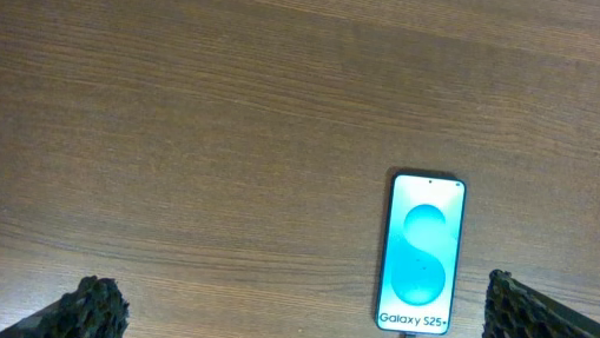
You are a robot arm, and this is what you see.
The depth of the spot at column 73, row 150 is 37 cm.
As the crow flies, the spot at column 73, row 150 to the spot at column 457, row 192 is 38 cm.
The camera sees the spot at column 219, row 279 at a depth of 38 cm.
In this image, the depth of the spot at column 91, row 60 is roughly 37 cm.
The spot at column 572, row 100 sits 40 cm from the camera.
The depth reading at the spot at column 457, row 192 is 38 cm.
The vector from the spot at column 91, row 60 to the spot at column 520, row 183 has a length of 45 cm.
